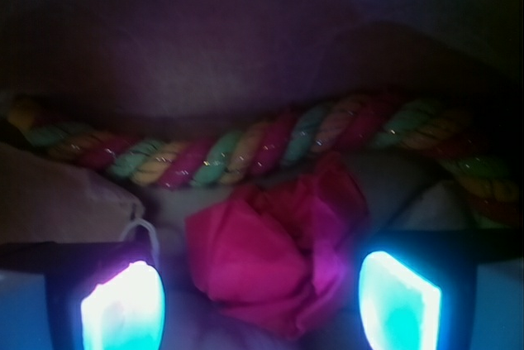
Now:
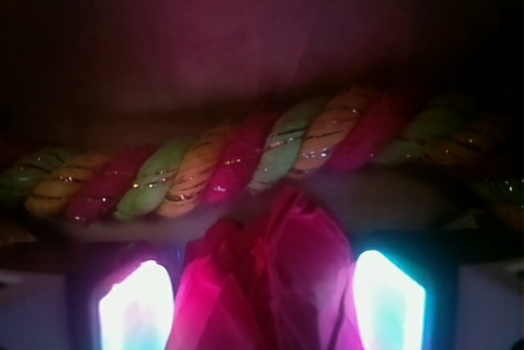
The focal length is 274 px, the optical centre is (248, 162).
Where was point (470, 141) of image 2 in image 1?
[430, 132]
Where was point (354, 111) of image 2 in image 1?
[350, 113]
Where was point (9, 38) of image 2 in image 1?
[120, 68]
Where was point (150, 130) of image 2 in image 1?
[211, 125]
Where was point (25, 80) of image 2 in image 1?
[127, 94]
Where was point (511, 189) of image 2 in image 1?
[467, 166]
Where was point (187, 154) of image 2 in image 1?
[238, 142]
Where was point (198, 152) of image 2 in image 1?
[246, 141]
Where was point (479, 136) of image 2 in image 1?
[439, 128]
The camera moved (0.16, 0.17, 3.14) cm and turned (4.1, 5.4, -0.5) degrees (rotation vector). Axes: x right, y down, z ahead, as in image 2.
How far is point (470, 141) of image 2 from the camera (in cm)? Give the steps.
Same point in image 1: (430, 132)
Lens distortion: too large to triangulate
Depth by eye ≈ 5.3 cm
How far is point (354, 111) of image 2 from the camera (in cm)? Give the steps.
Same point in image 1: (350, 113)
Lens distortion: small
With the camera's turn undone = (350, 113) rotated by (-4.1, -5.4, 0.5) degrees = (321, 135)
Shift in x = 321 - 354 = -33 px
Pixels from centre = 321 - 248 = 73 px
Depth = (focal length × move right - pixels from centre × move ahead) / shift = (274 × 0.16 - 73 × 3.14) / (-33) = (43.84 - 229.22) / (-33) = -185.38 / (-33) = 5.6 cm
